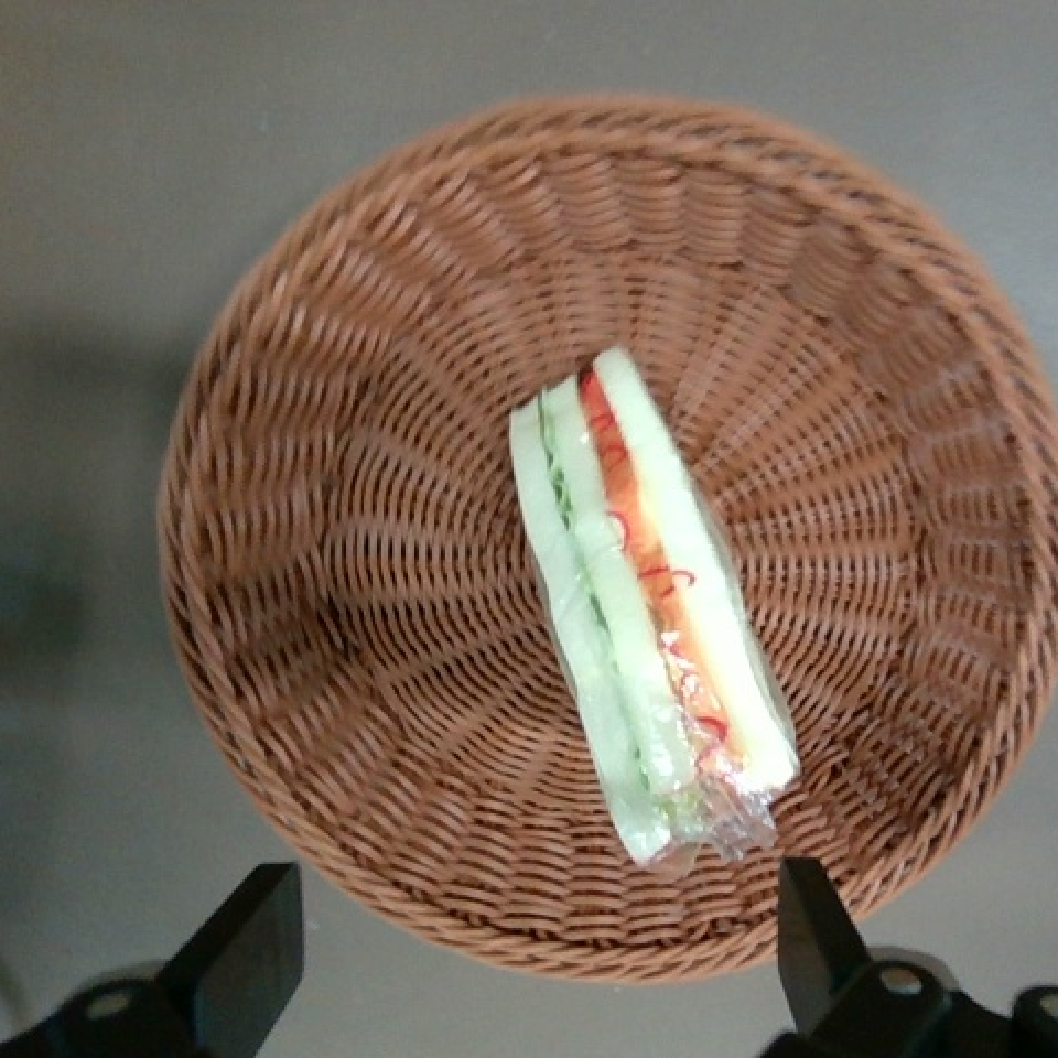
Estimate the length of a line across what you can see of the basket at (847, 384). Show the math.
Actual size ~ 28.8 cm
Edges: (205, 721), (1032, 353)
Apparent size = sqrt((1032 - 205)**2 + (721 - 353)**2) = 905 px
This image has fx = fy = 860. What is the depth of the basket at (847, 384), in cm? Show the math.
Depth = focal length * actual size / apparent size = 860 * 28.8 / 905 = 27.4 cm
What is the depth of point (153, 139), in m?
0.293
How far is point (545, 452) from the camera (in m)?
0.269
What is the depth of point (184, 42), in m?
0.286
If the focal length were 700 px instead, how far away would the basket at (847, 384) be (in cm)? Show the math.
Depth = focal length * actual size / apparent size = 700 * 28.8 / 905 = 22.3 cm
